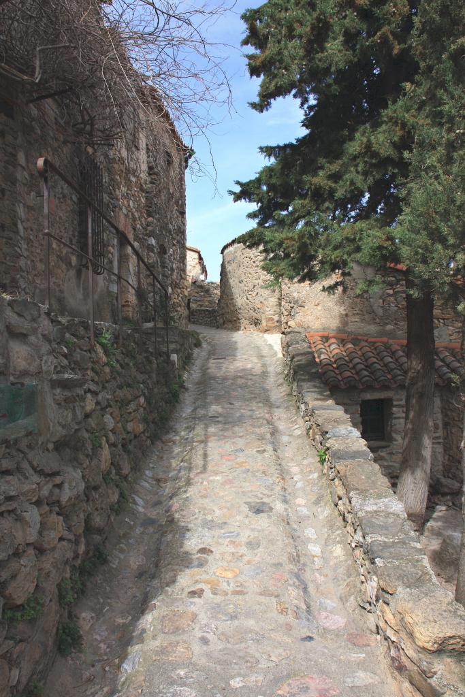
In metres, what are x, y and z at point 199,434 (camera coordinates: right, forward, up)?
(-0.47, 6.44, -1.21)

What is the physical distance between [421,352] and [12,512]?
5873mm

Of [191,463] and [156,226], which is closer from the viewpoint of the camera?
[191,463]

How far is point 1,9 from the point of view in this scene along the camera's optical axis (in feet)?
14.5

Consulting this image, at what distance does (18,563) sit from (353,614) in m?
2.43

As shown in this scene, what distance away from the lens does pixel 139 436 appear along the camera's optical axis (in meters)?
5.43

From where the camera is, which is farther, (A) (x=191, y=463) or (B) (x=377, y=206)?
(B) (x=377, y=206)

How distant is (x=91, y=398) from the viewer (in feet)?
12.8

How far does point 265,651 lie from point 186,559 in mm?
1096

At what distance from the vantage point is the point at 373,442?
802 centimetres

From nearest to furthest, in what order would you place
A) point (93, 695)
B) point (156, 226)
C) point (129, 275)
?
point (93, 695), point (129, 275), point (156, 226)

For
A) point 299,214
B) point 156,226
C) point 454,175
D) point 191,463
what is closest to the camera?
point 454,175

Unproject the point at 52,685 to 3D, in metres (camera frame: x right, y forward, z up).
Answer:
(-0.99, 2.53, -1.86)

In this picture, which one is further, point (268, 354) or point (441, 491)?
point (268, 354)

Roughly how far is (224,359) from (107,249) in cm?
408

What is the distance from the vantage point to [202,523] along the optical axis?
14.3ft

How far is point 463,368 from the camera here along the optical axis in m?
4.91

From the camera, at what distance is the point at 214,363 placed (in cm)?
1071

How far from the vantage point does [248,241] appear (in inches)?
289

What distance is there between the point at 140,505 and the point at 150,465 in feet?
2.89

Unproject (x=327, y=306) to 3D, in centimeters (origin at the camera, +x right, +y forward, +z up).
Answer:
(232, 1123, 103)

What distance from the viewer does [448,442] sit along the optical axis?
8305 mm

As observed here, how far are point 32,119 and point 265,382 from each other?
577 centimetres
